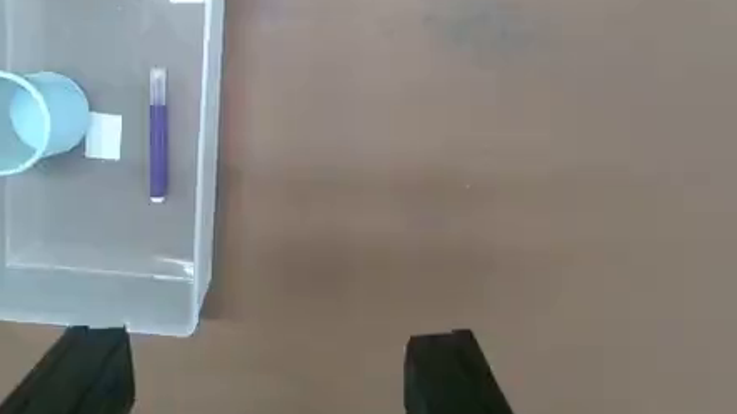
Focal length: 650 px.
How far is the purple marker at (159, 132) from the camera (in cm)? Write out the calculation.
Actual span ≈ 13.2 cm
Edges: (159, 69), (159, 201)
Apparent span = 201 − 69 = 132 px
Distance = focal length × actual span ÷ apparent span = 650 × 13.2 ÷ 132 = 65.0 cm
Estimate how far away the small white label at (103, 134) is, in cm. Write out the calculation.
Actual span ≈ 4.6 cm
Edges: (103, 114), (103, 159)
Apparent span = 159 − 114 = 45 px
Distance = focal length × actual span ÷ apparent span = 650 × 4.6 ÷ 45 = 66.4 cm
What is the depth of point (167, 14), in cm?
63.1
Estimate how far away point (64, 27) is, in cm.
63.7
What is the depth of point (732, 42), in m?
0.613
